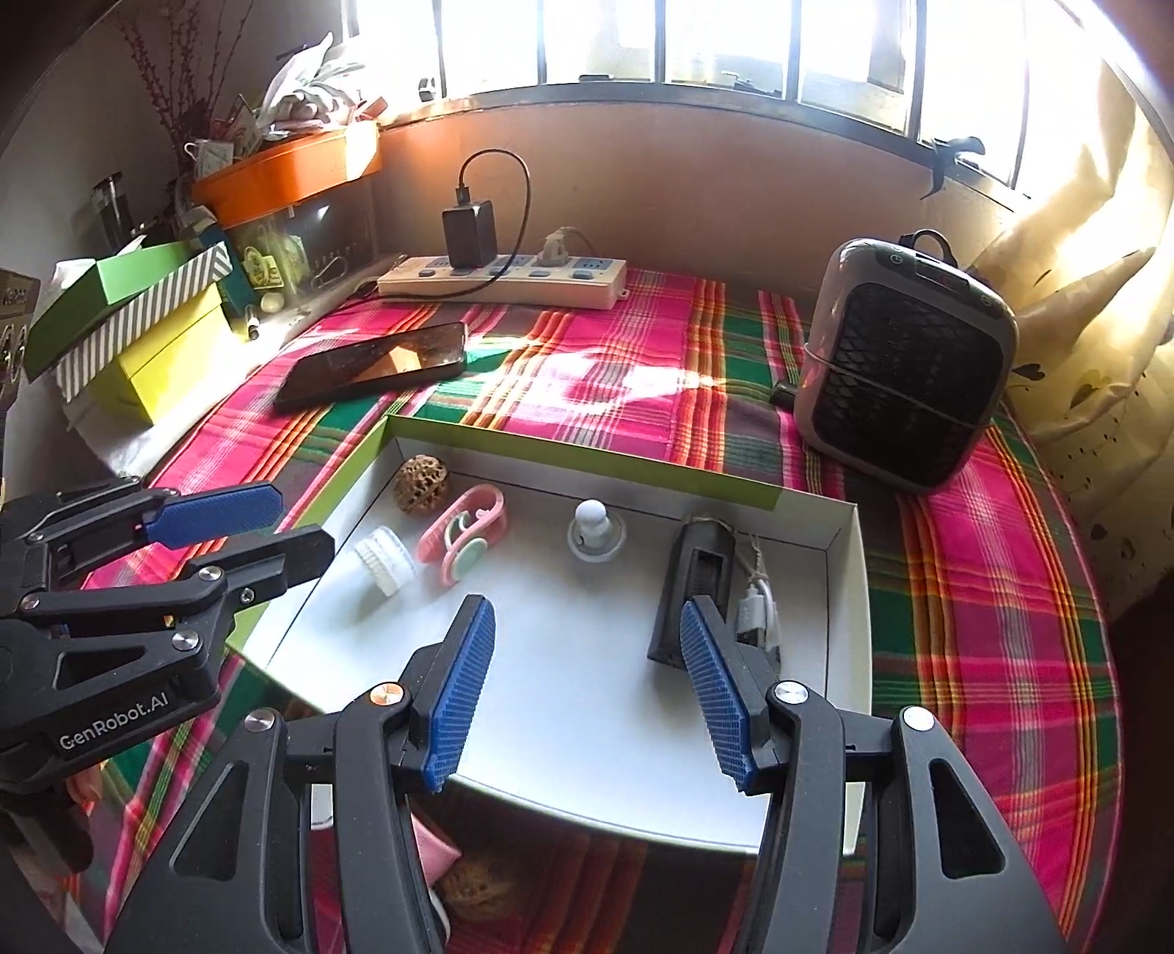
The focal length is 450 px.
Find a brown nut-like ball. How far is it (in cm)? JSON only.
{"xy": [422, 478], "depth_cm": 20.5}
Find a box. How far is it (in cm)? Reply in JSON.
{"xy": [585, 730], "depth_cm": 15.2}
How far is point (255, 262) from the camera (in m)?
0.43
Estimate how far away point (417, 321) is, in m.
0.39
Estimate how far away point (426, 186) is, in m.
0.48
